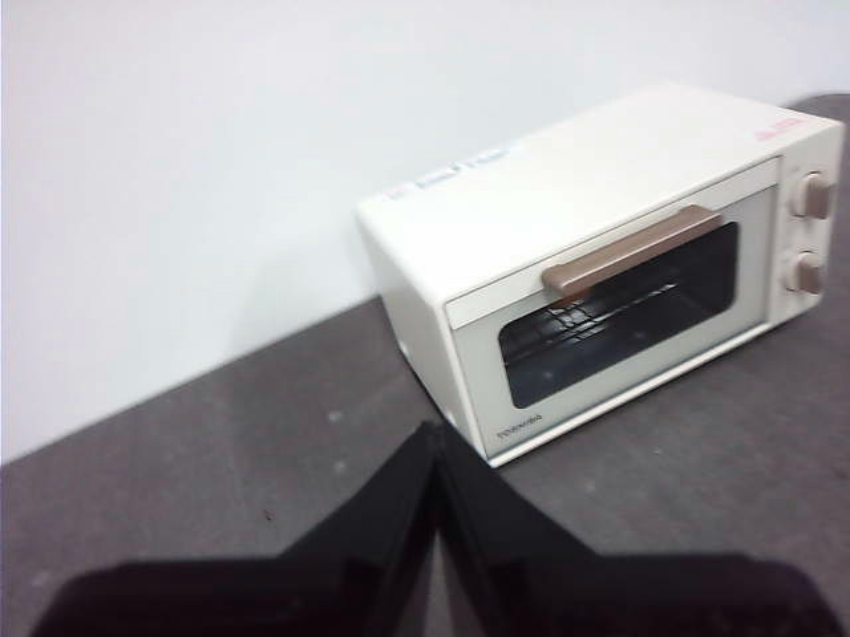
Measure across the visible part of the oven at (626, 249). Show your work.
True span: about 26.3 cm
Endpoints: (566, 121), (684, 372)
Apparent span = sqrt((684 - 566)^2 + (372 - 121)^2) = 277 px
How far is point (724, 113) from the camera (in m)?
0.519
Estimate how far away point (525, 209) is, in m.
0.474
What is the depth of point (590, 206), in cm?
45.3
